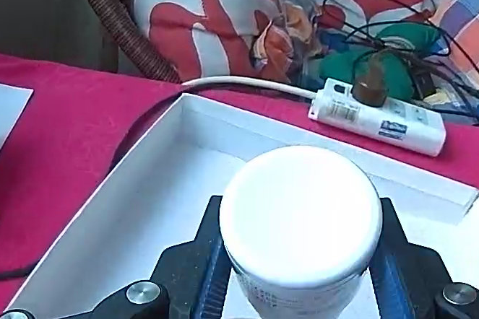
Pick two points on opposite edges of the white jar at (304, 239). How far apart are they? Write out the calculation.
Real span ≈ 3.4 cm
Endpoints: (221, 203), (366, 267)
Apparent span = √((366 − 221)² + (267 − 203)²) = 158 px
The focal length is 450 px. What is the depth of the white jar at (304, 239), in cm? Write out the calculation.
Distance = focal length × real span / apparent span = 450 × 3.4 / 158 = 9.7 cm
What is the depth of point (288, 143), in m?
0.34
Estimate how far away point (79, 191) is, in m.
0.28
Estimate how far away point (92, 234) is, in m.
0.23
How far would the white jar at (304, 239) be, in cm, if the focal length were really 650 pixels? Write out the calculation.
Distance = focal length × real span / apparent span = 650 × 3.4 / 158 = 14.0 cm
